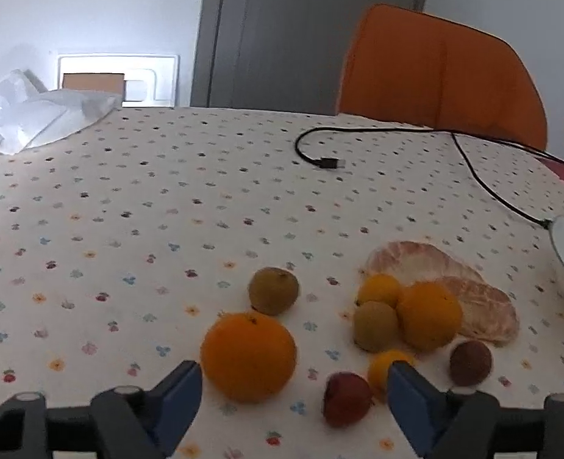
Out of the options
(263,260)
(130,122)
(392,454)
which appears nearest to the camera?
(392,454)

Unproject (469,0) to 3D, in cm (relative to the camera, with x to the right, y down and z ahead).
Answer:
(66.5, -83.8, 139.0)

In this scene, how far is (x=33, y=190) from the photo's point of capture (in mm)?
317

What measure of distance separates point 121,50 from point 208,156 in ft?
4.53

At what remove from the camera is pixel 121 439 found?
75 millimetres

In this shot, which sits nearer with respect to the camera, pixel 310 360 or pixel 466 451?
pixel 466 451

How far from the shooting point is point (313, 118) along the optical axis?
55.6cm

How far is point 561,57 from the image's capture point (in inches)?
40.52

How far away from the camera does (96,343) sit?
0.689ft

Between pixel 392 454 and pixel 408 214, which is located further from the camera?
pixel 408 214

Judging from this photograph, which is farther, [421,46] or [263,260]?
[421,46]

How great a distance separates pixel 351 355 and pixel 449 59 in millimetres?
765

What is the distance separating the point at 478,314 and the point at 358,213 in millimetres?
137

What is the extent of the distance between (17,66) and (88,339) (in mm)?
1670

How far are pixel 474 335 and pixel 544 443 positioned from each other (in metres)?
0.20

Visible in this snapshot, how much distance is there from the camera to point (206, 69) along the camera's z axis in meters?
1.64

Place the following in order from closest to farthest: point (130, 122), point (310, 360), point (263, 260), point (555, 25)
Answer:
1. point (310, 360)
2. point (263, 260)
3. point (130, 122)
4. point (555, 25)

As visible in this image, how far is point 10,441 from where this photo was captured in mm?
76

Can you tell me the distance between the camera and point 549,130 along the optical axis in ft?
3.62

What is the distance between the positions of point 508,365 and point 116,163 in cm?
34.0

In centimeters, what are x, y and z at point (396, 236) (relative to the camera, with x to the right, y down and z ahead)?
(8.9, 0.5, 34.4)

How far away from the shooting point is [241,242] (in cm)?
30.4

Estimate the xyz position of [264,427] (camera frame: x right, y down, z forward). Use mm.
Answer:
(-8, 87, 187)
